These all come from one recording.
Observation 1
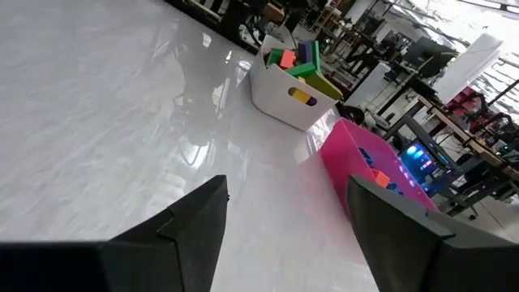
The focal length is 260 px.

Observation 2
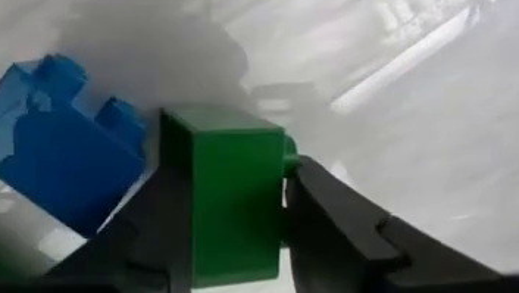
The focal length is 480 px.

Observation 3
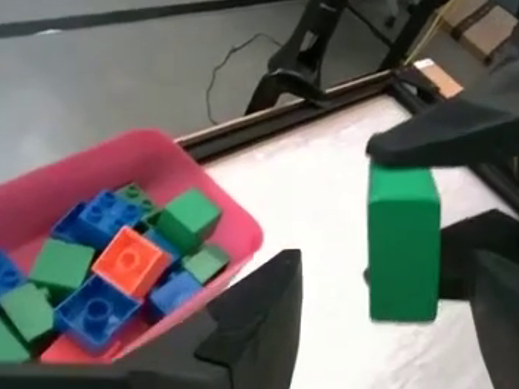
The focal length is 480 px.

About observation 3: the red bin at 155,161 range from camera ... 37.7 centimetres
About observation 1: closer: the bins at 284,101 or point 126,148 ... point 126,148
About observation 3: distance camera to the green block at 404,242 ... 9.7 centimetres
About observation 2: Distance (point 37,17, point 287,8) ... 6.3 centimetres
